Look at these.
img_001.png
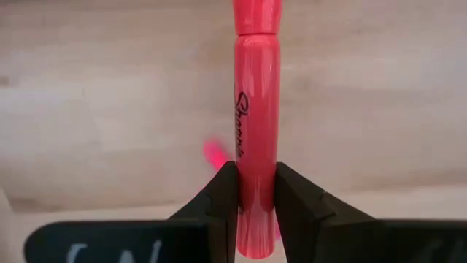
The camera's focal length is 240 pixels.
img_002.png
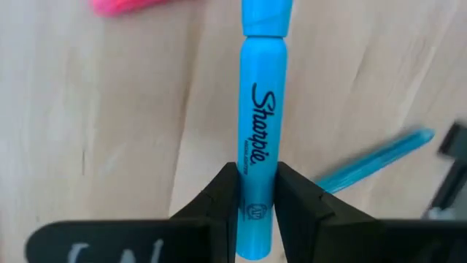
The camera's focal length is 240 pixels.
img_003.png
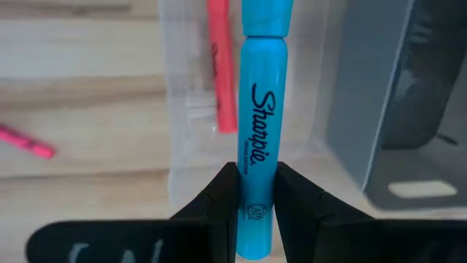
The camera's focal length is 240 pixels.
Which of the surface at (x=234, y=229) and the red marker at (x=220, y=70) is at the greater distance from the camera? the red marker at (x=220, y=70)
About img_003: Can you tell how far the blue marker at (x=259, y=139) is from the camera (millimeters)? about 80 mm
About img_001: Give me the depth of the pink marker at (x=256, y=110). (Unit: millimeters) about 83 mm
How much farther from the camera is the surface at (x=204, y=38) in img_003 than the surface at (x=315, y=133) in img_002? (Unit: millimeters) 44 mm
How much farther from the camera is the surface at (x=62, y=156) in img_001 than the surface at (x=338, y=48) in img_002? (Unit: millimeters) 23 mm
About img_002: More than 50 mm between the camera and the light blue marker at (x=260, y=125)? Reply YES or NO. YES
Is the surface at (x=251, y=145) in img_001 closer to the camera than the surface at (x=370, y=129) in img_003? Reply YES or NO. YES
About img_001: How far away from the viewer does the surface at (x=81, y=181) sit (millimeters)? about 163 mm
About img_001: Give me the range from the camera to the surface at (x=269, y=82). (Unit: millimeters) about 82 mm
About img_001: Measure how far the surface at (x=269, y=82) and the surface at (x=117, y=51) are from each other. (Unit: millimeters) about 99 mm
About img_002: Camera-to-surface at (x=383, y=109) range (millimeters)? about 151 mm
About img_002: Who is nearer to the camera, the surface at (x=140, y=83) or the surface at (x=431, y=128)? the surface at (x=140, y=83)
